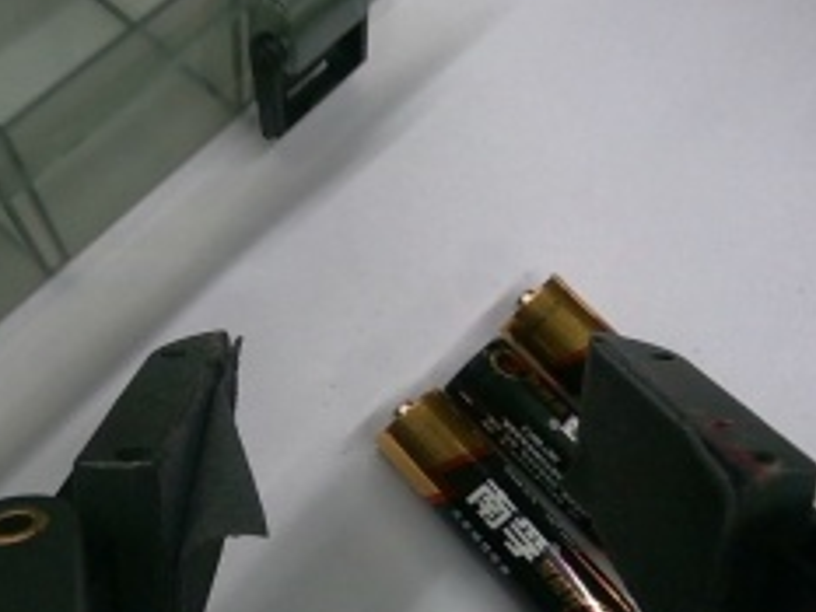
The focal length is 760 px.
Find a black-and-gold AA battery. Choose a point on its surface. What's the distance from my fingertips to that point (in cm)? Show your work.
Where the fingertips would meet: at (402, 401), depth ≈ 11.2 cm
Black-and-gold AA battery: at (439, 449), depth ≈ 12.1 cm
Forward = object depth - fingertip depth = 12.1 - 11.2 = 0.9 cm
Right of the fingertips ≈ 0.7 cm
Down from the fingertips ≈ 0.8 cm
Total distance = √(forward² + right² + down²) = √(0.9² + 0.7² + 0.8²) = 1.4 cm
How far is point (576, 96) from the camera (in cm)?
16.0
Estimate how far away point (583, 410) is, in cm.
9.8
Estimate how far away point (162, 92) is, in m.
0.118
